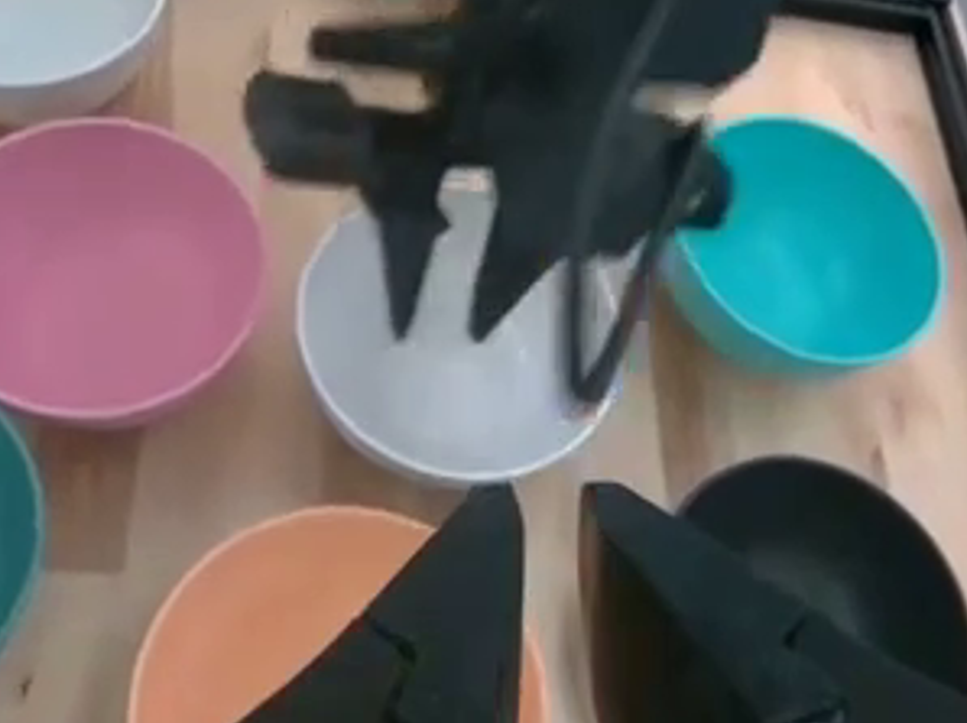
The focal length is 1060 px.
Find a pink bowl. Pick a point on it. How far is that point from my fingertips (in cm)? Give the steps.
Where the fingertips would meet: pixel (546, 519), depth ≈ 10.9 cm
Pink bowl: pixel (92, 257), depth ≈ 53.0 cm
Forward = object depth - fingertip depth = 53.0 - 10.9 = 42.1 cm
Right of the fingertips ≈ -18.8 cm
Down from the fingertips ≈ -6.0 cm
Distance = √(forward² + right² + down²) = √(42.1² + (-18.8)² + (-6.0)²) = 46.5 cm
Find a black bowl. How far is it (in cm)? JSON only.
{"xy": [835, 543], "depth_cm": 50.3}
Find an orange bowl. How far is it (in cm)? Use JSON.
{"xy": [280, 588], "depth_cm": 42.9}
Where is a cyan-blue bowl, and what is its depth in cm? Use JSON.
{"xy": [806, 286], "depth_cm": 59.8}
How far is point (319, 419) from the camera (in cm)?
52.3
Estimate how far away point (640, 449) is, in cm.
55.2
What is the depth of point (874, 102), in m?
0.708
